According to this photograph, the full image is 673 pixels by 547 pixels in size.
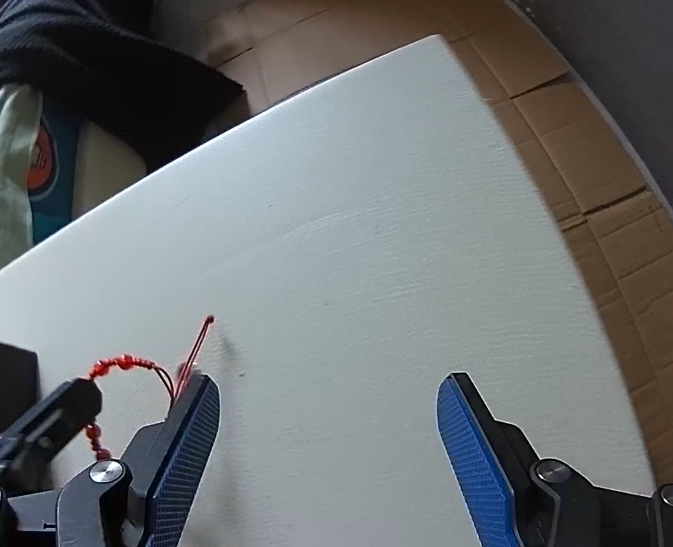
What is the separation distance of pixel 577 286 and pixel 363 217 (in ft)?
0.324

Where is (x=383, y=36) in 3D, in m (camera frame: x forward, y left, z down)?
(0.833, -0.100, -0.487)

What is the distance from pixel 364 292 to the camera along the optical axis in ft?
0.630

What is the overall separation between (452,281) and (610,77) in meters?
0.624

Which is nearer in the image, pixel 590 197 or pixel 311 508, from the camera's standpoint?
pixel 311 508

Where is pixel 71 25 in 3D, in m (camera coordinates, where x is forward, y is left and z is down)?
(0.554, 0.427, -0.403)

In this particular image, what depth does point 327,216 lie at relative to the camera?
210 mm

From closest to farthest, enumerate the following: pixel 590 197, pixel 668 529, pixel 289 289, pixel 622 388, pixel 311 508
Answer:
pixel 668 529 < pixel 622 388 < pixel 311 508 < pixel 289 289 < pixel 590 197

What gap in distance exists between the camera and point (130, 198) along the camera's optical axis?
10.46 inches

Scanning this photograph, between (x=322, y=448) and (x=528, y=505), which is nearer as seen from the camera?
(x=528, y=505)

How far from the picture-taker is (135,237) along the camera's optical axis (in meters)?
0.253

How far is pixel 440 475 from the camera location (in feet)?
0.515

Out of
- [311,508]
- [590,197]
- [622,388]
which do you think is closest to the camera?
[622,388]

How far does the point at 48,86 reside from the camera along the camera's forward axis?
52.9 cm

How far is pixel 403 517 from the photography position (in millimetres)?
156

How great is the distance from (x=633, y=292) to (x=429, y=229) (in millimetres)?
509

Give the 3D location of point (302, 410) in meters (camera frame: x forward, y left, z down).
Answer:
(0.184, 0.014, 0.058)

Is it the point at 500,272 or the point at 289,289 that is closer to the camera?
the point at 500,272

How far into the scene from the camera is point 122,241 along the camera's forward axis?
0.256m

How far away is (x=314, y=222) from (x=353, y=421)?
3.66 inches

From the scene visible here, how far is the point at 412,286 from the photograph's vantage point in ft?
0.606

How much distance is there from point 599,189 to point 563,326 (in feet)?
1.817

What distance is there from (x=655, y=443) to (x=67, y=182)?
906mm
